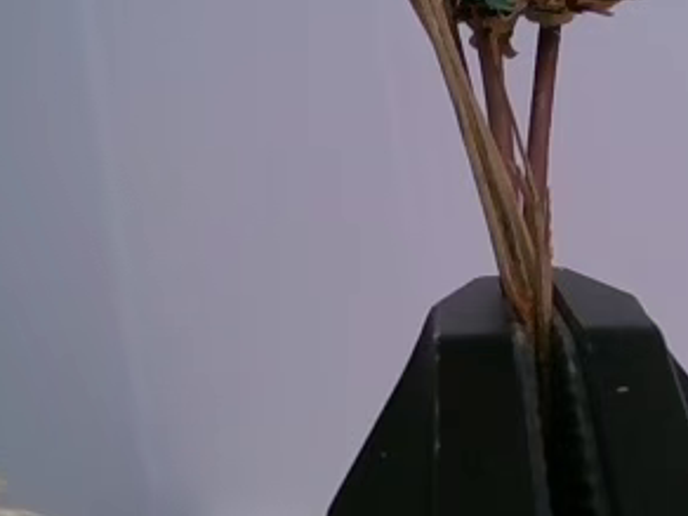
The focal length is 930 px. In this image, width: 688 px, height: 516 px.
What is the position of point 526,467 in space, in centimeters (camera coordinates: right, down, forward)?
(1.3, 1.5, 6.4)

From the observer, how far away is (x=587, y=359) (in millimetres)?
73

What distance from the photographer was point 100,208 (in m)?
0.874

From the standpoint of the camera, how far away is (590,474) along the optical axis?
64mm

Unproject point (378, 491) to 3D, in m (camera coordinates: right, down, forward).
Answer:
(0.002, 0.017, 0.067)

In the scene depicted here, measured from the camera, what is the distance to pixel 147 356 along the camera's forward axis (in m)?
0.874

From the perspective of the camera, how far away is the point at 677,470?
2.49 inches

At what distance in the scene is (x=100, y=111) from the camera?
85.8 centimetres

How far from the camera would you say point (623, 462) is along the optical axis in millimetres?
64

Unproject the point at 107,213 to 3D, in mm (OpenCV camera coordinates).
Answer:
(-216, -40, 872)

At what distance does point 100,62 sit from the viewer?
2.781 ft

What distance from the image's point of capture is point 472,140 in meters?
0.098
